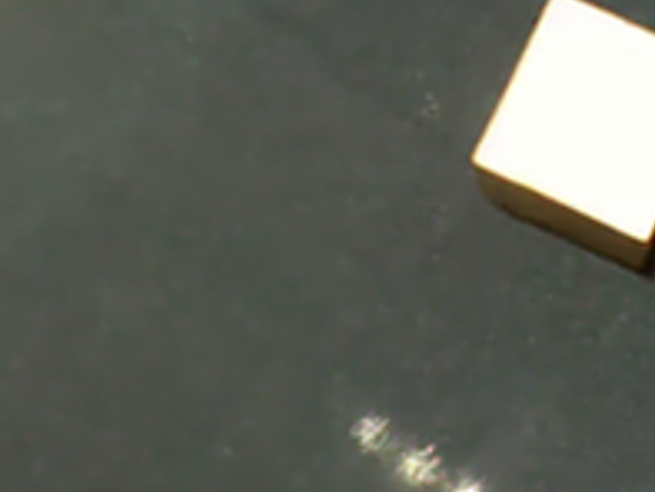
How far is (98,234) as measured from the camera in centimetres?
26.8

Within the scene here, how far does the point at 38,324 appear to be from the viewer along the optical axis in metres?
0.267

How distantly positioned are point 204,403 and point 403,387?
0.034 meters

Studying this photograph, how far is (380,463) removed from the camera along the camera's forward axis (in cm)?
25.3

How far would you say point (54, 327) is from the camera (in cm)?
26.6

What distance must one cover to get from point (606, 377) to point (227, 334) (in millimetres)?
65

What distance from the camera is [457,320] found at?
0.836 feet

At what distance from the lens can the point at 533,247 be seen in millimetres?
255

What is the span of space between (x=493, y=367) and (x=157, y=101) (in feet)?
0.244

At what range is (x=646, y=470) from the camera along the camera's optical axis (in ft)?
0.803

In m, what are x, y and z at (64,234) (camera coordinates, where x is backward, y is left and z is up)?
(-0.269, 0.044, 0.002)

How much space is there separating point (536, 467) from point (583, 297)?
0.098 feet

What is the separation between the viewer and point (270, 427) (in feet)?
0.843

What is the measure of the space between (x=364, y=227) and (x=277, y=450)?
0.040 m

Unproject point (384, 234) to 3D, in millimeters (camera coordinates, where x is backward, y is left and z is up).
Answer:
(-259, -10, 2)

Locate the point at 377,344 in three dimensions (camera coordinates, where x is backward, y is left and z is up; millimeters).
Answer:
(-256, -8, -17)

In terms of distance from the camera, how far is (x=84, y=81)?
0.273 metres
